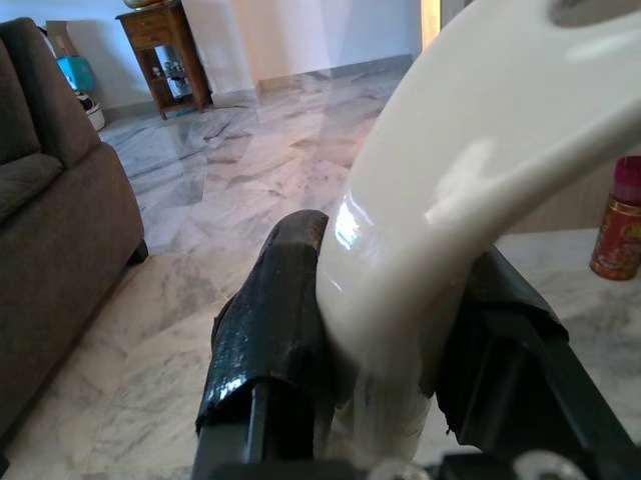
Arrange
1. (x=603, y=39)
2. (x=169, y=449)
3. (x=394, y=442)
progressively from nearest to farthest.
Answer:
(x=603, y=39), (x=394, y=442), (x=169, y=449)

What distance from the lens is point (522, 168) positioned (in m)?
0.06

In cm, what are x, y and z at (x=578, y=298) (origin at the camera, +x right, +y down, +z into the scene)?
(65.6, 16.0, 103.7)

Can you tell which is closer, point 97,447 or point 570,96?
point 570,96

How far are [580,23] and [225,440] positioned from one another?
0.280 ft

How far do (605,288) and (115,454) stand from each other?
127.3cm

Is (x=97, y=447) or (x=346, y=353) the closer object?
(x=346, y=353)

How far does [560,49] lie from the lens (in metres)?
0.06

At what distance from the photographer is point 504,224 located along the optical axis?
0.07 meters

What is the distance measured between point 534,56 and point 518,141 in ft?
0.04

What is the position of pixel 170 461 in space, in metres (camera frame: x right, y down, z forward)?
(-0.338, 0.507, 0.909)

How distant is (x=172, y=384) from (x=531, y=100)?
1.17m

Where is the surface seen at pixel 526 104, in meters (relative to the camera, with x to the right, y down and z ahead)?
(0.032, -0.021, 0.063)

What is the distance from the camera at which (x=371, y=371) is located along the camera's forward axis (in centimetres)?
6.4

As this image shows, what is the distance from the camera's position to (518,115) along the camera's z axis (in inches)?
2.52

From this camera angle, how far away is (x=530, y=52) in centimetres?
6.4

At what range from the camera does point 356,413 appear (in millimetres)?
70

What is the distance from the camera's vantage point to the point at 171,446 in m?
0.94

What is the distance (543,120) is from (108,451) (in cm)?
116.9

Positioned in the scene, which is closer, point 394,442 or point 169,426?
point 394,442

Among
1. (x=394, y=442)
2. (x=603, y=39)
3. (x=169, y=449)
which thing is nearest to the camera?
(x=603, y=39)

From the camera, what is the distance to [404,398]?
7.3 cm

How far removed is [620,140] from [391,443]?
0.07 m
